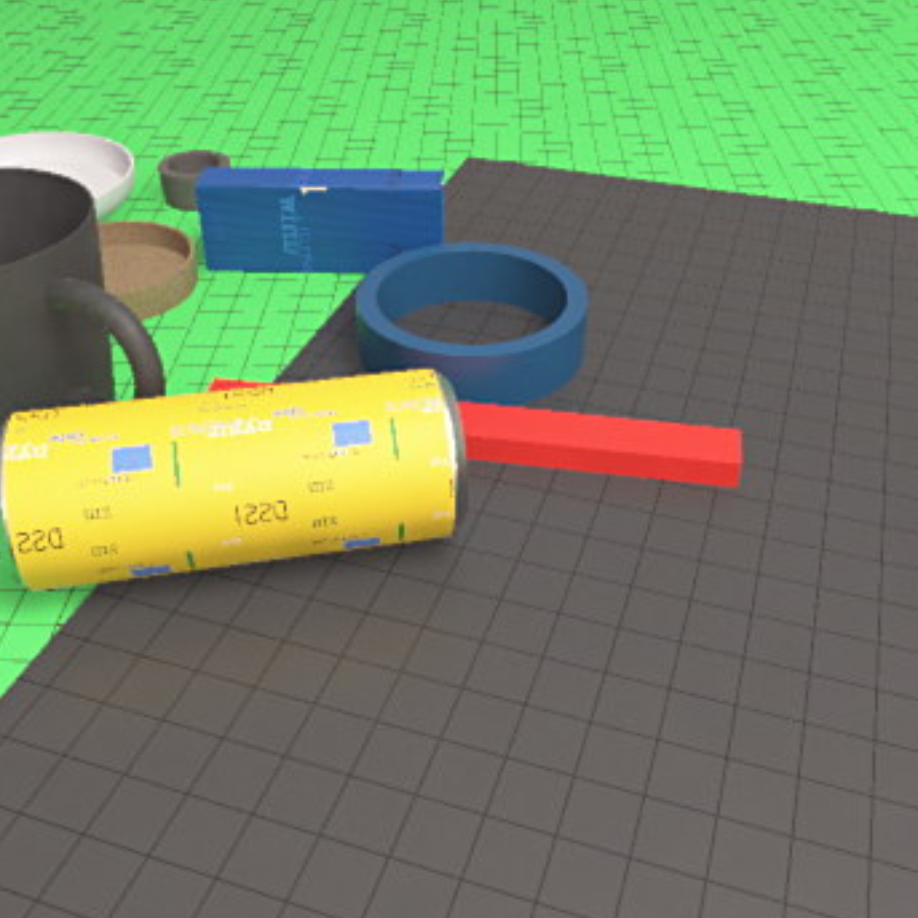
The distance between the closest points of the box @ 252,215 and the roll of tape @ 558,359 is 1.6 cm.
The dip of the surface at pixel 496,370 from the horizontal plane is 89°.
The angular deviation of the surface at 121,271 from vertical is 90°.
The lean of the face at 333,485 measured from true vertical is 25°.
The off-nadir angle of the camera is 52°.
